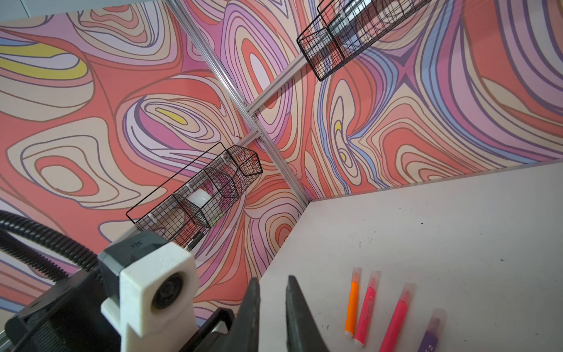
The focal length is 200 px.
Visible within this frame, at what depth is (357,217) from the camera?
0.606 metres

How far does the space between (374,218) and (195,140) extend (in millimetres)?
627

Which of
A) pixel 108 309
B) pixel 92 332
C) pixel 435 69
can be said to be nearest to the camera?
pixel 108 309

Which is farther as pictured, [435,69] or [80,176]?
[80,176]

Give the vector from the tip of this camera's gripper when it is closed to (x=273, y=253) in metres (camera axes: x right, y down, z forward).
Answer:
(0.006, 0.245, 0.705)

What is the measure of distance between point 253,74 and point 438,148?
0.610 m

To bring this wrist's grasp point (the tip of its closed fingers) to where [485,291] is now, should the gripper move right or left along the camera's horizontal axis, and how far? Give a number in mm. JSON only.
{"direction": "right", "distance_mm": 323}

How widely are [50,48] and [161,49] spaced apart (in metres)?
0.286

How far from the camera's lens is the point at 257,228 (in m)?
0.784

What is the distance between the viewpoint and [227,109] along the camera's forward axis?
80.9 centimetres

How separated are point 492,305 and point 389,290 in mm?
137

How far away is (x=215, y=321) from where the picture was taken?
172mm

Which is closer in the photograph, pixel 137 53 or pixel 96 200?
pixel 96 200

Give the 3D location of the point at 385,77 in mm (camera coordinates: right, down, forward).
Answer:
(288, -231, 497)

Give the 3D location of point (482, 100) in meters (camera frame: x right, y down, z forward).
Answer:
(0.450, -0.149, 0.419)

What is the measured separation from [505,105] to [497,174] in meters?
0.134

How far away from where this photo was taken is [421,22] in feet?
1.344

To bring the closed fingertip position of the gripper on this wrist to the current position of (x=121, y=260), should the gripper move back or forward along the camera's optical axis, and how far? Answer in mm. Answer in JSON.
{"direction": "forward", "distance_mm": 21}

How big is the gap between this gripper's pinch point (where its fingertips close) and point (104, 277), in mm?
103

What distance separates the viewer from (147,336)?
11.7 centimetres

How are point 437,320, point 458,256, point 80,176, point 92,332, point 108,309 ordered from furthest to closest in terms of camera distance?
point 80,176 > point 458,256 > point 437,320 > point 92,332 > point 108,309

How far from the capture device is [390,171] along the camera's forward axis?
0.615 metres

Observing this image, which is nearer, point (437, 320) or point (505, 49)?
point (437, 320)

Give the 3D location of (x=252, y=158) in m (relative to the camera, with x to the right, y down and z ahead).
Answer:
(-0.069, -0.056, 0.690)

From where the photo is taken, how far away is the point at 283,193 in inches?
35.13

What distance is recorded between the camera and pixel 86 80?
1.824 feet

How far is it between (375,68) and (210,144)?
0.564 m
